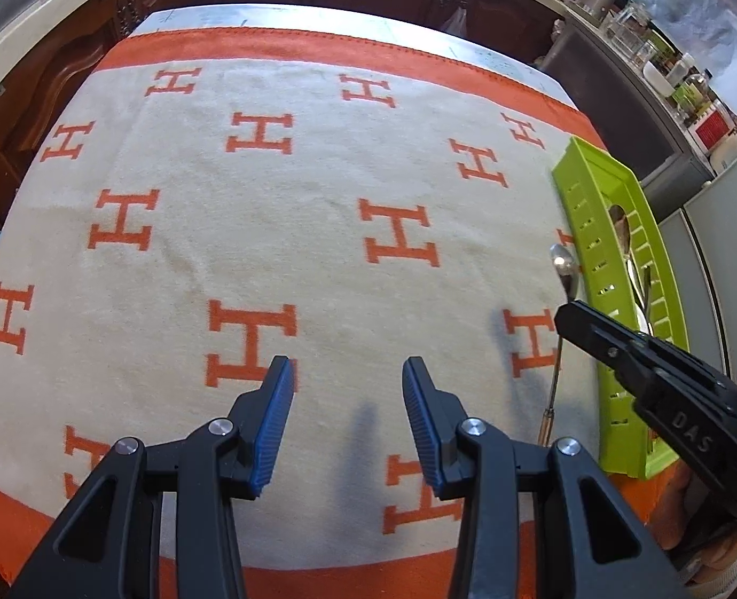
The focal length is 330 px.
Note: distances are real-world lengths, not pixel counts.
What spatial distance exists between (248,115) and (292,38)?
0.474 feet

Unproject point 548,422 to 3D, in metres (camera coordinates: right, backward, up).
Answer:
(0.119, -0.183, -0.082)

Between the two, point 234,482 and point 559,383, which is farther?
point 559,383

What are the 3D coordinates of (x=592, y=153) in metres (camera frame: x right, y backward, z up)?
(0.232, -0.253, 0.142)

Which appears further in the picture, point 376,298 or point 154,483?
point 376,298

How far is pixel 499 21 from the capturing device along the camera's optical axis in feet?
2.21

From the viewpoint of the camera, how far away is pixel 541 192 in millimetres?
258

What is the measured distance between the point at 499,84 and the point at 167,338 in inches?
16.83

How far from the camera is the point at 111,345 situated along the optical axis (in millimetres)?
133

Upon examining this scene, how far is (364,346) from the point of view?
0.560 feet

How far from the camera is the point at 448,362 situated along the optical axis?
0.18m

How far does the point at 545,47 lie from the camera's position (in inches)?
29.12

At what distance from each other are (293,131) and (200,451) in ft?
0.70

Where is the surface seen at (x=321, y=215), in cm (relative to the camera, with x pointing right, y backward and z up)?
(-2.8, -19.0, 5.0)

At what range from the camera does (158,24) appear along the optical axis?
23.4cm

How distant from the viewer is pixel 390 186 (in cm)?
21.1

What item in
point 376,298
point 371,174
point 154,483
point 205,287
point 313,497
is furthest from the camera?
point 371,174

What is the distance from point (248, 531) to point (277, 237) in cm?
15.9

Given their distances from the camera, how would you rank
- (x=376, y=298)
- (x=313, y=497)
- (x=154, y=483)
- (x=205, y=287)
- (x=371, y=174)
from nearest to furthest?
(x=154, y=483)
(x=313, y=497)
(x=205, y=287)
(x=376, y=298)
(x=371, y=174)

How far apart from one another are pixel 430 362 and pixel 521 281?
3.72 inches

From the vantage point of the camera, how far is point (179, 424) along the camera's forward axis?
13.2 centimetres

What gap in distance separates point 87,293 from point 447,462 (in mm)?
193
